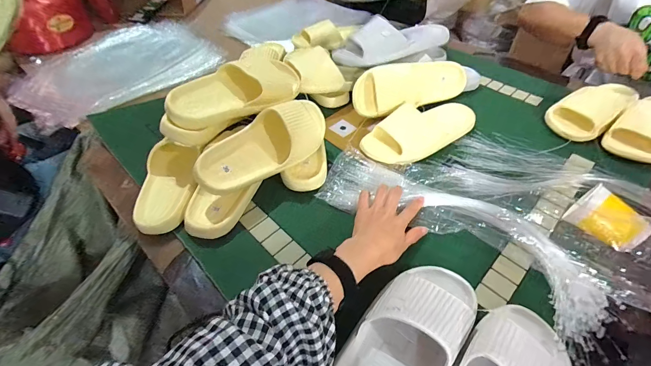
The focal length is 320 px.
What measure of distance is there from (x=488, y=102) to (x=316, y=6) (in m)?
0.73

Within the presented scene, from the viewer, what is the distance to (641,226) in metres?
0.43

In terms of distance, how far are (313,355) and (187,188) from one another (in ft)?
1.16

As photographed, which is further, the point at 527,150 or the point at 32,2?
the point at 32,2

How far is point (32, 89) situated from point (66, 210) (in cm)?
32.9

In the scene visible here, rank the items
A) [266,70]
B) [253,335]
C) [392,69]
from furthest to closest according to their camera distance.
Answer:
[392,69] → [266,70] → [253,335]

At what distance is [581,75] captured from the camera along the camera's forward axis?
35.48 inches

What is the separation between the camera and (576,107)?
640mm

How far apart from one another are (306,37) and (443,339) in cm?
80.5

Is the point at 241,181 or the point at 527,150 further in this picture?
the point at 527,150

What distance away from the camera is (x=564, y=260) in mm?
417

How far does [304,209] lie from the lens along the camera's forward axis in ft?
1.73

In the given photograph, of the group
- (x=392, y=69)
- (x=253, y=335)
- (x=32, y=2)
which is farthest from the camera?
(x=32, y=2)

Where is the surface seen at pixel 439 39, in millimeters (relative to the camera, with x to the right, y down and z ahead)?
(265, -333, 736)

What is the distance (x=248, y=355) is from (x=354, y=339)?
0.548ft

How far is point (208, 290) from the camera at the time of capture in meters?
0.45

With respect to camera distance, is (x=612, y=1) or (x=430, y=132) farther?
(x=612, y=1)

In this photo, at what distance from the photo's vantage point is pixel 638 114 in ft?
2.02

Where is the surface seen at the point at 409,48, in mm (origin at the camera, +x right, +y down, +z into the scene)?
(189, -302, 712)

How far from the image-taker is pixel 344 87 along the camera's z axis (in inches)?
27.42

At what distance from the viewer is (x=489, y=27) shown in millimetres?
2207

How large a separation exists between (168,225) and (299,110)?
0.920ft

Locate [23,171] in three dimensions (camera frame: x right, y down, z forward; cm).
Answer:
(-67.4, -2.6, 70.5)
